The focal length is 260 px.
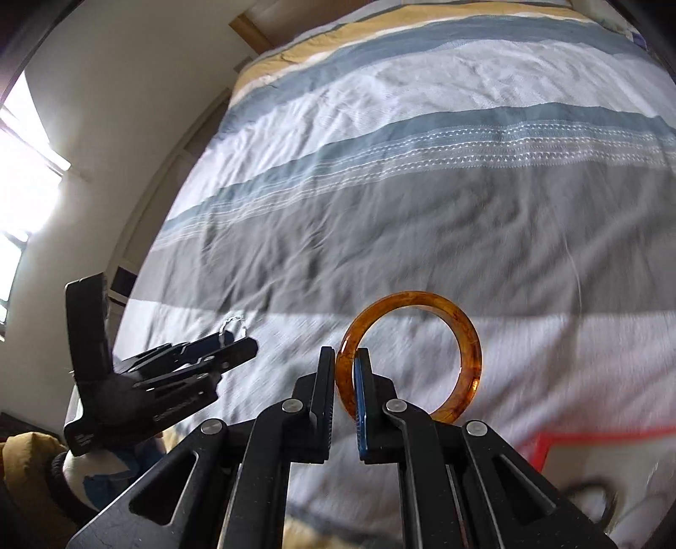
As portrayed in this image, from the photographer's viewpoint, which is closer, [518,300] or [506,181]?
[518,300]

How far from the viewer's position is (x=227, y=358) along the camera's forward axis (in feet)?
0.584

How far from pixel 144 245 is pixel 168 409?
1.429 meters

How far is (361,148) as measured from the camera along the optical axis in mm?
312

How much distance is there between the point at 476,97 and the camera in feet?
0.815

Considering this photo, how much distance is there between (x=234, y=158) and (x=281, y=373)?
1.866ft

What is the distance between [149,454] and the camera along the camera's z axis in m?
0.124

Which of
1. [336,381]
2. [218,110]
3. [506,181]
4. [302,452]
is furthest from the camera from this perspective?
[218,110]

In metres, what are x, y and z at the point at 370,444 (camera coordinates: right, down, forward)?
(0.008, 0.046, 0.067)

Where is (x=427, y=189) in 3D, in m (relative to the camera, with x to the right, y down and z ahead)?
(0.083, -0.096, 0.234)

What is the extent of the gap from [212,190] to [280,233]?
0.366 meters

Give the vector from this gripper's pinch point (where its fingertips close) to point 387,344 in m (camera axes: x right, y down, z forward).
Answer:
(0.033, 0.008, 0.069)

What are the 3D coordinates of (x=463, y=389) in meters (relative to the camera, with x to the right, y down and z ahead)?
(0.057, 0.048, 0.108)

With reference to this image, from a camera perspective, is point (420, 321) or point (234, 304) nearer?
point (420, 321)

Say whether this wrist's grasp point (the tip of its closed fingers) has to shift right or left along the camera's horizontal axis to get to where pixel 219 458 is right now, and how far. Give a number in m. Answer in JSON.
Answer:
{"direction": "left", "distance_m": 0.036}

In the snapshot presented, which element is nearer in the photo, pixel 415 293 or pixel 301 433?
pixel 301 433

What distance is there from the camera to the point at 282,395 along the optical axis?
22.7cm

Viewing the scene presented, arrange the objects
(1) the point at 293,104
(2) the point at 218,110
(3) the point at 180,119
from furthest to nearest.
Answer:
1. (2) the point at 218,110
2. (3) the point at 180,119
3. (1) the point at 293,104

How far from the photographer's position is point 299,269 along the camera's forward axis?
27.9cm

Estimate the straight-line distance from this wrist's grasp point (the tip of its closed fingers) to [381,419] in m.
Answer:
0.055

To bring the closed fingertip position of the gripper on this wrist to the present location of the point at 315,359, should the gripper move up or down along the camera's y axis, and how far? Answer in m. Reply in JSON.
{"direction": "down", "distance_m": 0.028}

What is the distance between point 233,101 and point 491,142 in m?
1.206

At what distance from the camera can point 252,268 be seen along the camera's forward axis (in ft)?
1.078

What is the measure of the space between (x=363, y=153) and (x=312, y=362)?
0.260 metres

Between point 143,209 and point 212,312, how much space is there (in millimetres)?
1263

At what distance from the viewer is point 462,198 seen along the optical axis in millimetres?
212

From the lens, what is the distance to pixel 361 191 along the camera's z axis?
0.276 m
